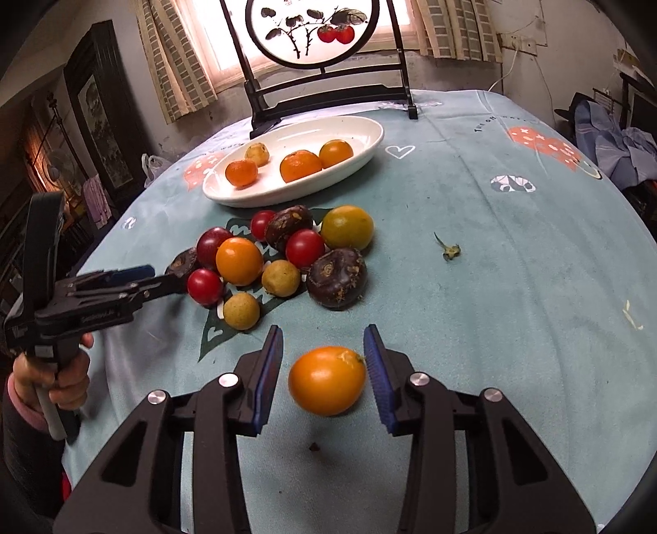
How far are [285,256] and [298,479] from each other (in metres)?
0.165

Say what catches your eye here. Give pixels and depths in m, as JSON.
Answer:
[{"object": "smooth round orange fruit", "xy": [327, 380], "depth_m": 0.106}]

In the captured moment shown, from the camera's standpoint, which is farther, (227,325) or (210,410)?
(227,325)

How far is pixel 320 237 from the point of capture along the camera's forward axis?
0.621ft

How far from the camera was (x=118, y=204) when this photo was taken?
1.401 metres

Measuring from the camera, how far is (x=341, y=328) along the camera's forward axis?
0.156m

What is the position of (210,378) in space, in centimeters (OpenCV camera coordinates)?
(-7.8, 7.5, 14.8)

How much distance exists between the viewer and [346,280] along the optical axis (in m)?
0.156

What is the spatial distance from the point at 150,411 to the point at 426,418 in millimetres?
83

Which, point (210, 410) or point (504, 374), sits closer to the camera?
point (210, 410)

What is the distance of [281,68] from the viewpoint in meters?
0.888

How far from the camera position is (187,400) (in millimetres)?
70

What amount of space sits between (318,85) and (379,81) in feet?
0.913

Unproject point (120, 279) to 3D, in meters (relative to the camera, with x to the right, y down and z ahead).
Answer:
(-0.209, 0.011, 0.194)

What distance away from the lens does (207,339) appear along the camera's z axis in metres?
0.172

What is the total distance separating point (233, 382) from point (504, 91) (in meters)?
1.298

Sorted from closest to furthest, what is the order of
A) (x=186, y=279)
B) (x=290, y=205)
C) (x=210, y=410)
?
(x=210, y=410) → (x=186, y=279) → (x=290, y=205)

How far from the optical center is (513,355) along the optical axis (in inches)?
4.30
